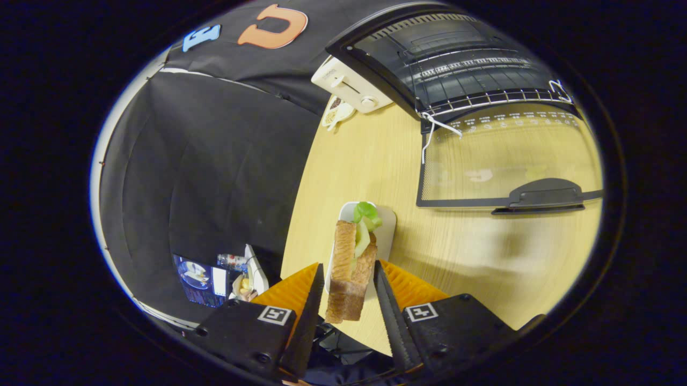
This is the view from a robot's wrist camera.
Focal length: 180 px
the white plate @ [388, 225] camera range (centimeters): 19.8
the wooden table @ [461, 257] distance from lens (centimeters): 13.9
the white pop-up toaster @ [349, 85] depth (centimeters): 23.3
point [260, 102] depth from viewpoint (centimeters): 66.0
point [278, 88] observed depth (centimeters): 64.1
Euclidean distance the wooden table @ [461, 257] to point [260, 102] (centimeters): 97.4
